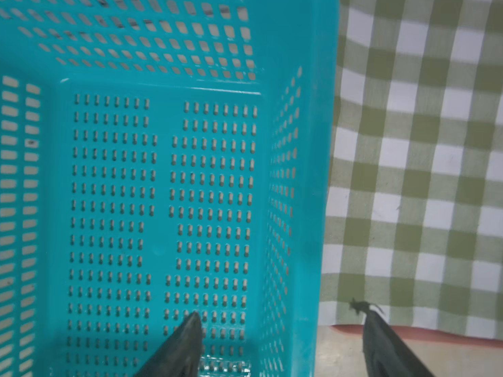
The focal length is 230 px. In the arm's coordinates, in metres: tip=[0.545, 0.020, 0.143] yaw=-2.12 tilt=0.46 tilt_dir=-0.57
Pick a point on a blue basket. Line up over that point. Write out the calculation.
Blue basket: pixel (149, 87)
Going straight down, the gripper lands at: (285, 288)
Error right in the image ≈ -0.122 m
Error up in the image ≈ 0.130 m
Image right, in the arm's axes = (cos(yaw), sin(yaw)) = (cos(-2.12), sin(-2.12)) = (-0.522, -0.853)
Image up, in the arm's axes = (-sin(yaw), cos(yaw)) = (0.853, -0.522)
Move = error right × image right + error up × image up = -0.122 × (-0.522, -0.853) + 0.130 × (0.853, -0.522) = (0.175, 0.036) m
Goal = tip + move = (0.545, 0.020) + (0.175, 0.036) = (0.720, 0.056) m
Distance to move = √(0.175² + 0.036²) = 0.179 m
Lined up before the move (within 0.02 m)? 0.179 ≥ 0.02, so no
